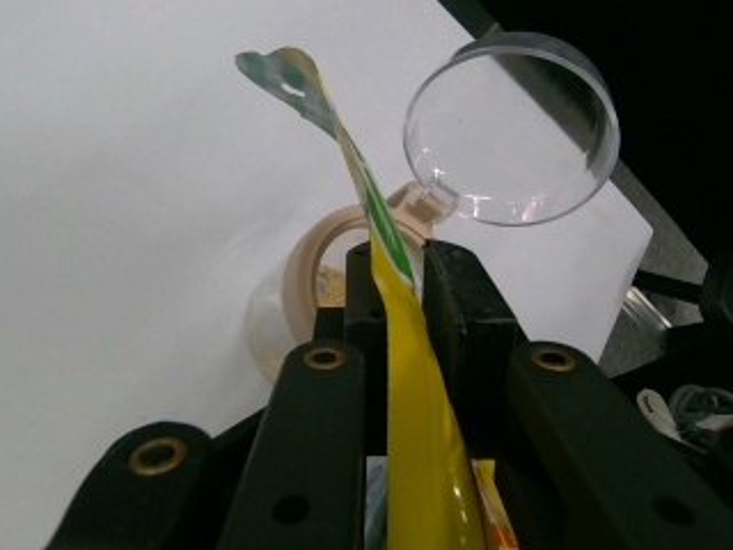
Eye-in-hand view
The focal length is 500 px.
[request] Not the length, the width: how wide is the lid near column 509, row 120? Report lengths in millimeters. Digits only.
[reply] 78
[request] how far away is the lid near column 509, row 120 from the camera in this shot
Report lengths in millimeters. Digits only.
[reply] 192
